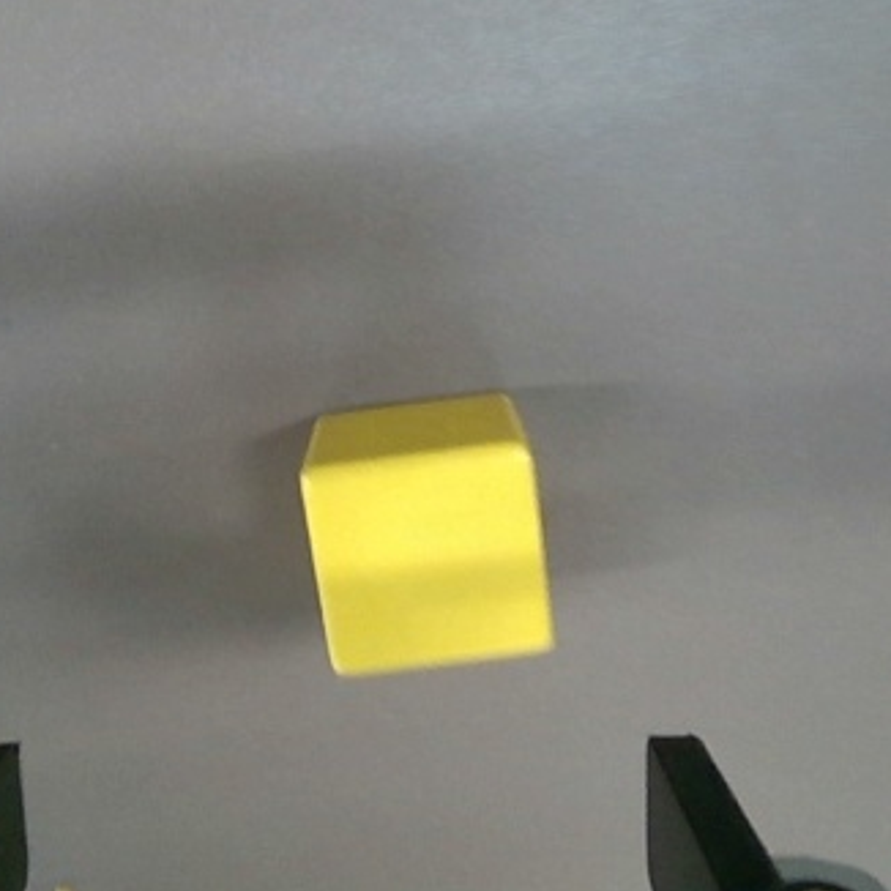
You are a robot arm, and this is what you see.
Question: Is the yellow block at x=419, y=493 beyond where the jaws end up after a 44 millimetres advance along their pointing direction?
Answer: yes

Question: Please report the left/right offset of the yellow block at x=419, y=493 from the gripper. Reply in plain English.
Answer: The lateral move that lines the hand up with the yellow block at x=419, y=493 is 14 millimetres right.

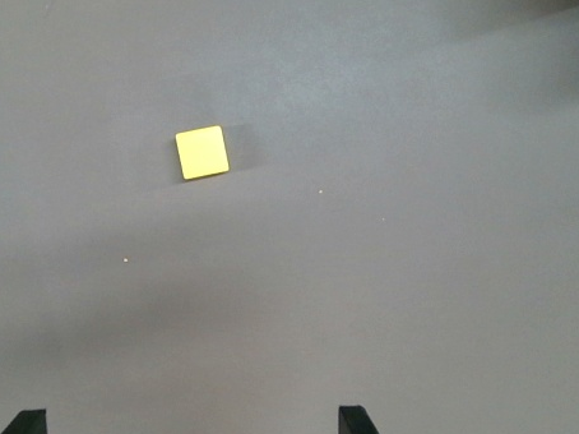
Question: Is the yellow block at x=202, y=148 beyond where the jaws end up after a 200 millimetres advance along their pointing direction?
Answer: yes

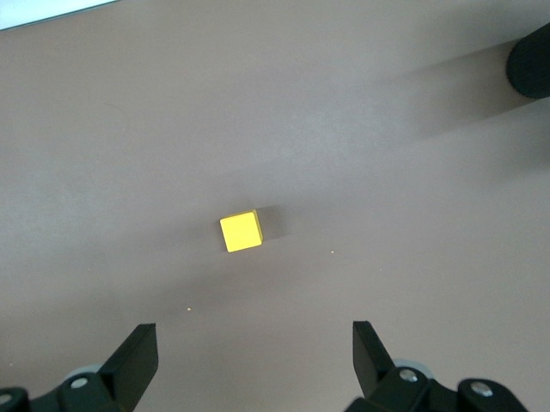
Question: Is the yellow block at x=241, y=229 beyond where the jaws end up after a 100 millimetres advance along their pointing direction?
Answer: yes

